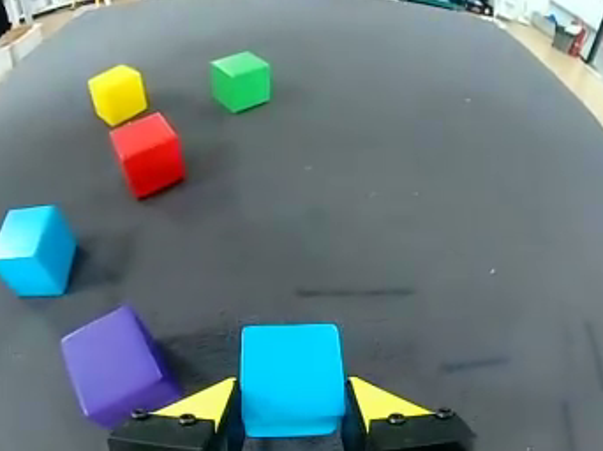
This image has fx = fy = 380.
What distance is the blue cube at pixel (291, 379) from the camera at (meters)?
0.098 meters
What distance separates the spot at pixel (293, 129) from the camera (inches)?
9.2 inches
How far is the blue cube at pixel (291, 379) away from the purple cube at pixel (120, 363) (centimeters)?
5.4 centimeters
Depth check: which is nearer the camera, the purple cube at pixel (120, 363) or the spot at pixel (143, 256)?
The purple cube at pixel (120, 363)
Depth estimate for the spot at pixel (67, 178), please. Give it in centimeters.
19.7 centimeters
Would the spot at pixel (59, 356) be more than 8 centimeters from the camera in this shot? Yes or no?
Yes
